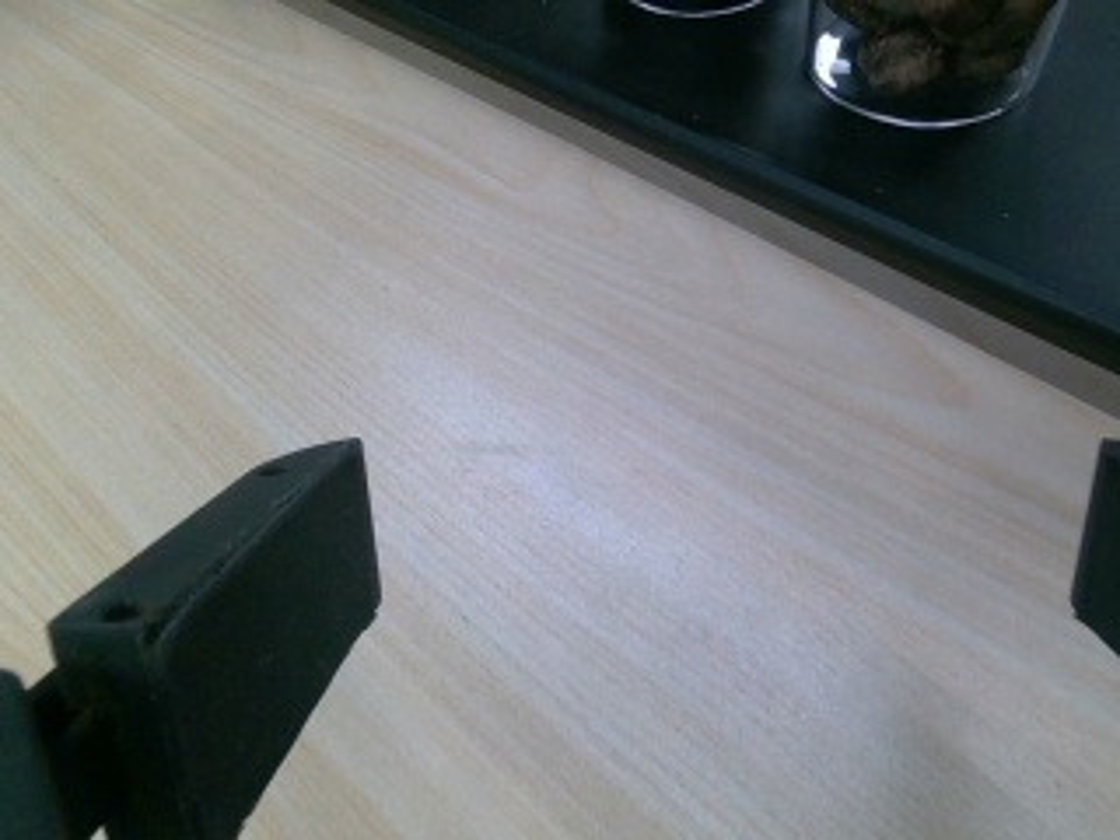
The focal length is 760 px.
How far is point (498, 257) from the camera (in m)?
0.193
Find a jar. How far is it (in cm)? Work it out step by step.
Location: (922, 61)
Endpoints: (810, 64), (1041, 64)
Span in pixels = 1041 - 810 = 231 px
Actual span ≈ 5.8 cm
Distance from the camera = focal length * actual span / span in pixels = 760 * 5.8 / 231 = 19.1 cm
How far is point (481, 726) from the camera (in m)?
0.130
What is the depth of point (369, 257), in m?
0.196
